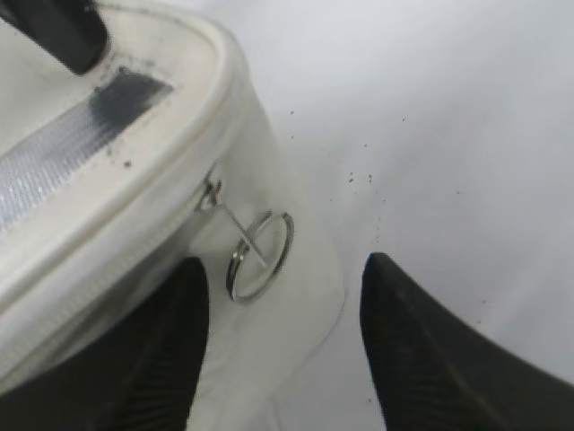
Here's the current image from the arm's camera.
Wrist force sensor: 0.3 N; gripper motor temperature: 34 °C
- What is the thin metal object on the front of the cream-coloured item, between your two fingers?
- Ring
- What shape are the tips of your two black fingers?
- Rounded
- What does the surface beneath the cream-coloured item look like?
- Pale with small dark specks
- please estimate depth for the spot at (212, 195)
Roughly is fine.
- 102 mm.
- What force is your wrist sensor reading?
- Your wrist force sensor reads 0.3 N.
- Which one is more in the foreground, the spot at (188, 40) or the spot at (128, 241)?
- The spot at (128, 241).
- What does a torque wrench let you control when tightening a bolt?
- How much torque is applied
